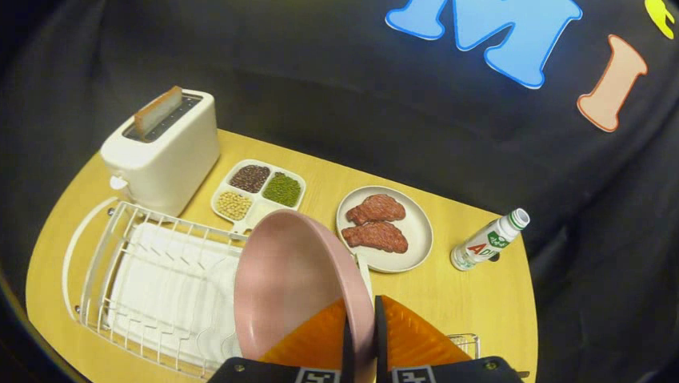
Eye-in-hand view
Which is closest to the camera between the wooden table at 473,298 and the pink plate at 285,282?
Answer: pink plate
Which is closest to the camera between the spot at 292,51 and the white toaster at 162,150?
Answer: white toaster at 162,150
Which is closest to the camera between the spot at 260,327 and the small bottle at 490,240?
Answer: spot at 260,327
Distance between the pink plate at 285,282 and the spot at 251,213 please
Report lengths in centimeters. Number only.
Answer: 26.2
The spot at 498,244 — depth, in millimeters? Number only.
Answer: 405
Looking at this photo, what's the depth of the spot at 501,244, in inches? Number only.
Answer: 15.9
